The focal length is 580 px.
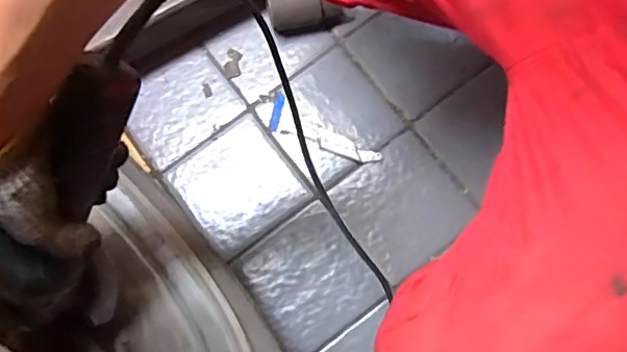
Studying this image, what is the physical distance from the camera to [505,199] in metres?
0.456

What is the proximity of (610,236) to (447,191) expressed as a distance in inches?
13.81

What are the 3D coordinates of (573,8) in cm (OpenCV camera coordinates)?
(19.7, -12.7, 44.3)

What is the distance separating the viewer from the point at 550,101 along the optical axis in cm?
44.5

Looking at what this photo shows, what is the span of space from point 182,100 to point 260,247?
0.232 m

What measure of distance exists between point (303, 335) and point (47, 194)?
1.294 feet

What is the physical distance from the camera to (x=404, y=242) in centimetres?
73.9

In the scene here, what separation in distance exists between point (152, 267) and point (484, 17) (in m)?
0.408

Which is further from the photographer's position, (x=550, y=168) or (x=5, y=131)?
(x=550, y=168)

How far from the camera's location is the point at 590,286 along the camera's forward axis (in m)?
0.400

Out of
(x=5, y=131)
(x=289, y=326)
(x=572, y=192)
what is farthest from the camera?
(x=289, y=326)

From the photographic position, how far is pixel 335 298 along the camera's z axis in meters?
0.731

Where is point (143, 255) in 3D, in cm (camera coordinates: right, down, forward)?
(-18.0, 8.4, 61.6)

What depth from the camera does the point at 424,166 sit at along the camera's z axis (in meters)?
0.766

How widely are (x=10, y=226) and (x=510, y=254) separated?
365 mm

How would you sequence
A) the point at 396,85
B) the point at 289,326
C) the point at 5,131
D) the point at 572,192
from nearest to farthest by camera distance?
1. the point at 5,131
2. the point at 572,192
3. the point at 289,326
4. the point at 396,85

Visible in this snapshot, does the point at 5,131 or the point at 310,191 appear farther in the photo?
the point at 310,191

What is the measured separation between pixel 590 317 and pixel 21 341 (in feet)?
1.448

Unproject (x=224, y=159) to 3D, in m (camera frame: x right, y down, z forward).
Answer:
(-0.120, -0.022, 0.783)

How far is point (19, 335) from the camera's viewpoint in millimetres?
485

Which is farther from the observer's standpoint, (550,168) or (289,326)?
(289,326)

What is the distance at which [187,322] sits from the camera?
1.873 ft

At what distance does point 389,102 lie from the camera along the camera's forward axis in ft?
2.601
